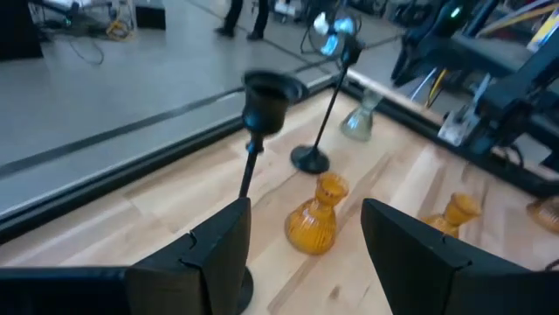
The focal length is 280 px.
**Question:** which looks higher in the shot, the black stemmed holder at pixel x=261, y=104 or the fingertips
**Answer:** The black stemmed holder at pixel x=261, y=104

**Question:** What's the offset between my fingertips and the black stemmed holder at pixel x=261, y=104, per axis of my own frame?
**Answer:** Left: 21 mm; up: 33 mm; forward: 47 mm

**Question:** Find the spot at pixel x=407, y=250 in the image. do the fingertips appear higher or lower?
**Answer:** Higher

